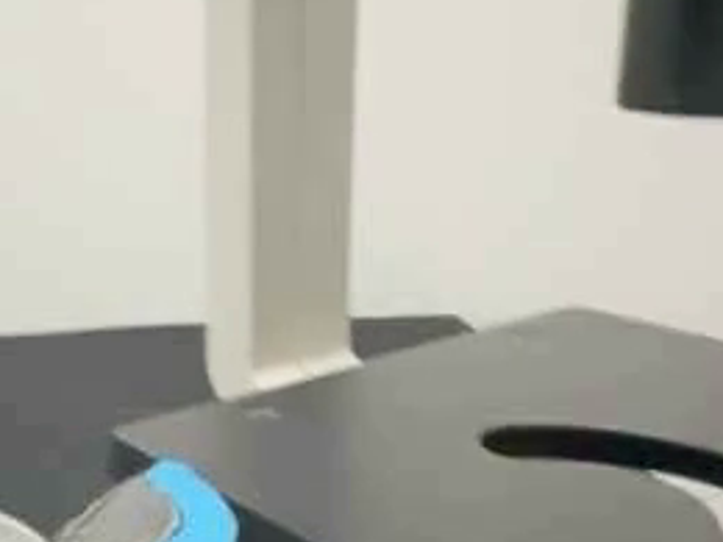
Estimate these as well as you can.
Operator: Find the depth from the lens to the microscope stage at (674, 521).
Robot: roughly 9.9 inches
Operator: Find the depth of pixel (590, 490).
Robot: roughly 10.5 inches
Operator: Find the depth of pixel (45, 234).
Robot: roughly 42.5 inches
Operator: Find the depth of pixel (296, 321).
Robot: roughly 13.6 inches
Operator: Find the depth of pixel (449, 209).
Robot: roughly 40.8 inches
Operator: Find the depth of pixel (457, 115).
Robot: roughly 39.9 inches
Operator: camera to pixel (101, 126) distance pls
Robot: roughly 41.6 inches
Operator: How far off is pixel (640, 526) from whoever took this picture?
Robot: roughly 9.8 inches
